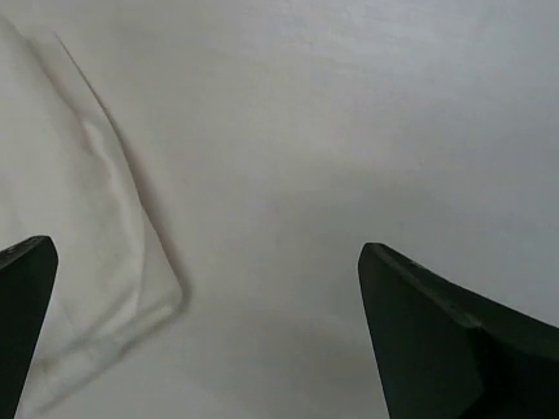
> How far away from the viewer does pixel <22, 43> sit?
~36.1 cm.
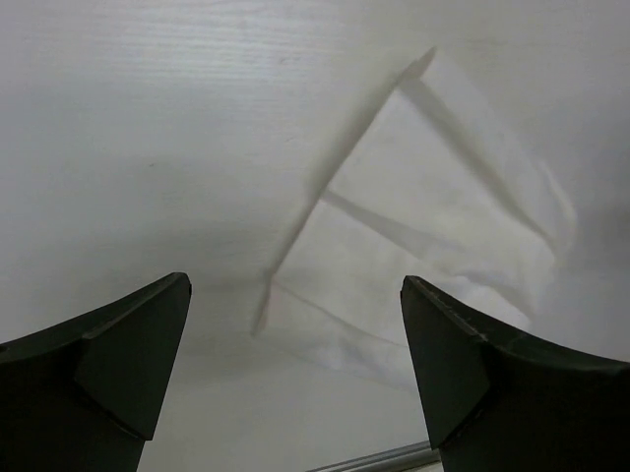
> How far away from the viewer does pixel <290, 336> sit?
~32.3 cm.
